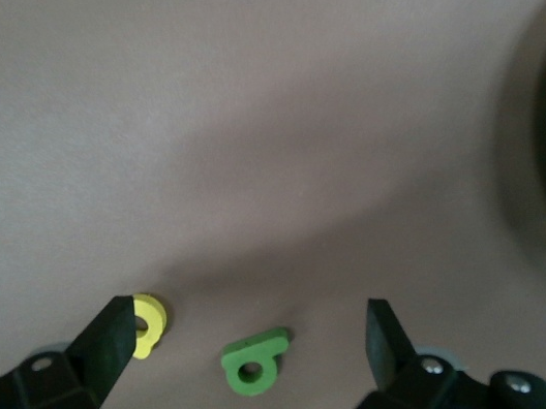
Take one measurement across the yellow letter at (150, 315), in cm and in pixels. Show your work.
Real size ≈ 2.6 cm
Edges: (150, 295), (150, 352)
Size in the image = 352 − 295 = 57 px
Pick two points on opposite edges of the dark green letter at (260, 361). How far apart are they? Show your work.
Real size ≈ 2.6 cm
Edges: (251, 336), (269, 387)
Size in the image = √((269 − 251)² + (387 − 336)²) = 54 px
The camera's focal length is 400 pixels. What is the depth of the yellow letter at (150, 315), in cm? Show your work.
Distance = focal length × real size ÷ size in the image = 400 × 2.6 ÷ 57 = 18.2 cm
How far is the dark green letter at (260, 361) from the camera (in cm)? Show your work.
Distance = focal length × real size ÷ size in the image = 400 × 2.6 ÷ 54 = 19.3 cm
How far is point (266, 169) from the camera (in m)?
0.19
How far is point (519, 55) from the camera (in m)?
0.19
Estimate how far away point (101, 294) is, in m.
0.19
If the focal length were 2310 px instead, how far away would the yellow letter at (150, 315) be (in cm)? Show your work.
Distance = focal length × real size ÷ size in the image = 2310 × 2.6 ÷ 57 = 105.4 cm
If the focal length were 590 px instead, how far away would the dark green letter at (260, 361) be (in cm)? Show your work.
Distance = focal length × real size ÷ size in the image = 590 × 2.6 ÷ 54 = 28.4 cm
